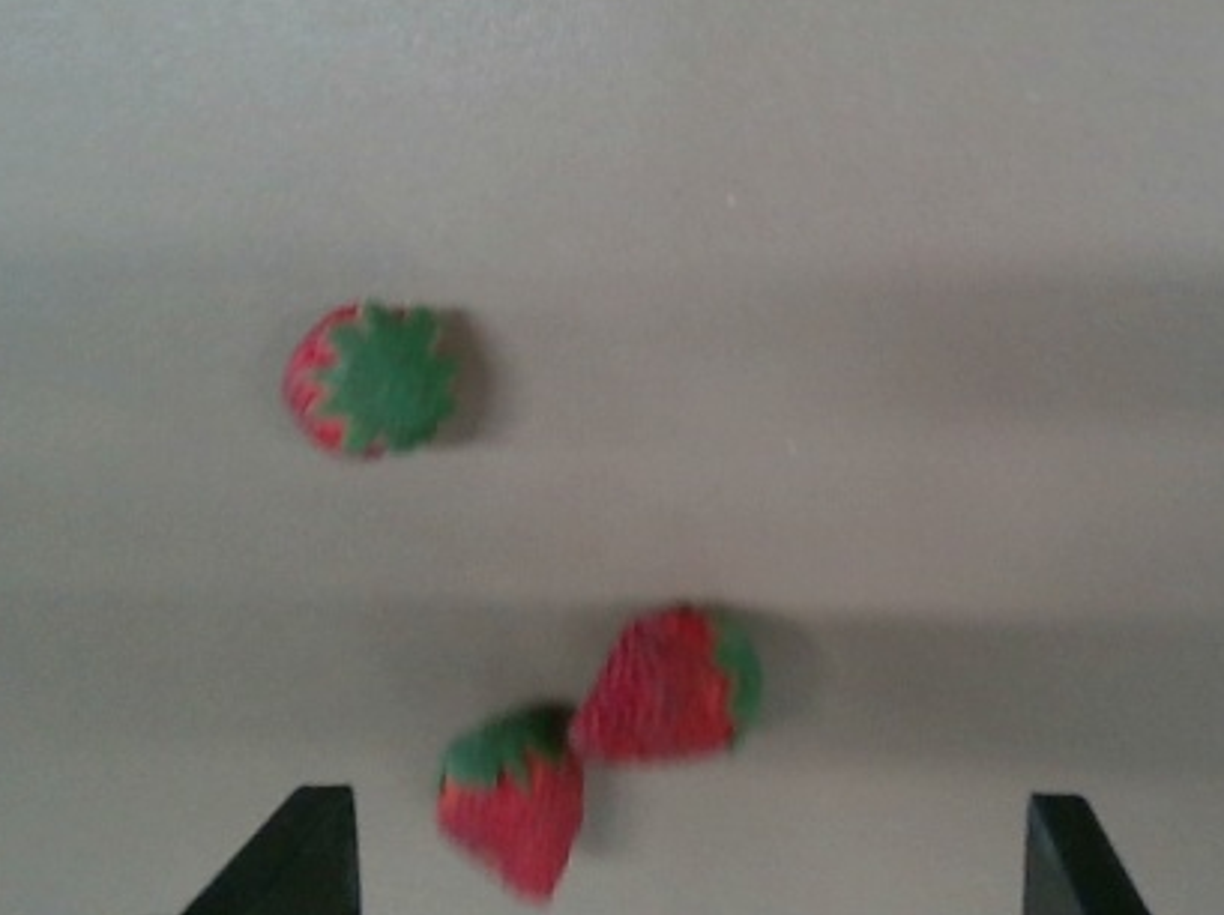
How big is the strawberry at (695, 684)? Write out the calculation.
True size ≈ 3.4 cm
Endpoints: (594, 684), (758, 684)
Size in pixels = 758 − 594 = 164 px
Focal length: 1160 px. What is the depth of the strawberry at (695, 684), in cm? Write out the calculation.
Depth = focal length × true size ÷ size in pixels = 1160 × 3.4 ÷ 164 = 24.0 cm
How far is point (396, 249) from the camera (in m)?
0.23
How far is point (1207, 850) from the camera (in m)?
0.26
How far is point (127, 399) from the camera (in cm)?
24.6
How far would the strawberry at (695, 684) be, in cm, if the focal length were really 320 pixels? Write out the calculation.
Depth = focal length × true size ÷ size in pixels = 320 × 3.4 ÷ 164 = 6.6 cm
